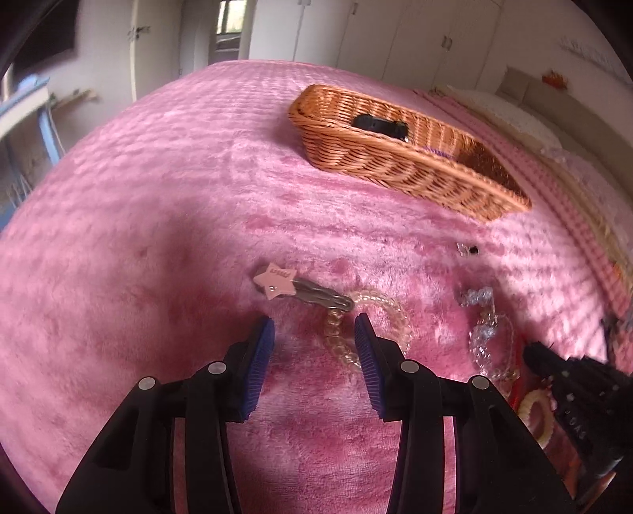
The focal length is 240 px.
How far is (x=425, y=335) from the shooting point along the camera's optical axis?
137 millimetres

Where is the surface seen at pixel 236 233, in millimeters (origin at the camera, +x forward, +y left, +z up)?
(159, 54, 20)

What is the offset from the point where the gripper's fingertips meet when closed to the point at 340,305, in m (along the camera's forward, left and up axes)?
(0.003, -0.013, 0.011)

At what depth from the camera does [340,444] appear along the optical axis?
0.089 metres

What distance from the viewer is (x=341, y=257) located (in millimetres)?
164

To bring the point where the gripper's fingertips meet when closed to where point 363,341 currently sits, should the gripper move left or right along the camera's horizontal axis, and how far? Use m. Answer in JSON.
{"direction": "right", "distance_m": 0.021}

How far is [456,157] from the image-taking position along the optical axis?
325 millimetres

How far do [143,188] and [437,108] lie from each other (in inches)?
45.38

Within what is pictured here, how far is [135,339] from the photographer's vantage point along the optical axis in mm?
99

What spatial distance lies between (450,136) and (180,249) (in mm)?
397

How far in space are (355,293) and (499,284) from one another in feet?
0.503

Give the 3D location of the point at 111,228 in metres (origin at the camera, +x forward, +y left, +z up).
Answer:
(0.138, 0.159, 0.026)

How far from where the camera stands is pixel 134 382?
0.085 m

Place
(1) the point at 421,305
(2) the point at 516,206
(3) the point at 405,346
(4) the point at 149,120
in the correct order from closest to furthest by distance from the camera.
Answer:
(3) the point at 405,346, (1) the point at 421,305, (2) the point at 516,206, (4) the point at 149,120

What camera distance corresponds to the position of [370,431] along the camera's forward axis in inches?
3.75

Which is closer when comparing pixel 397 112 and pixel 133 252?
pixel 133 252

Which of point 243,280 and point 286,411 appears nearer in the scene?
point 286,411

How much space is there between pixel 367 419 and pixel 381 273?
0.314ft

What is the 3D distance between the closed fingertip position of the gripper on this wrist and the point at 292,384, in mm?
36

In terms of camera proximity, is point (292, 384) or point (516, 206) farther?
point (516, 206)

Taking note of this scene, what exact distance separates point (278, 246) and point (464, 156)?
350mm

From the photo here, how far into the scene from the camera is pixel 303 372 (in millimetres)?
110

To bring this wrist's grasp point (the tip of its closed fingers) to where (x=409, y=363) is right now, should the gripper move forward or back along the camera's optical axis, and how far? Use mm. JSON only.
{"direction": "back", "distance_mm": 52}

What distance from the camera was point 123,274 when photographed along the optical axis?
119mm

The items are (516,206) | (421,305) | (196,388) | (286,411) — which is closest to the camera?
(196,388)

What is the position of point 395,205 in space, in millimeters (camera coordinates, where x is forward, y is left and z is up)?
(220, -75, 54)

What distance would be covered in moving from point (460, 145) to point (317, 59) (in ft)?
6.064
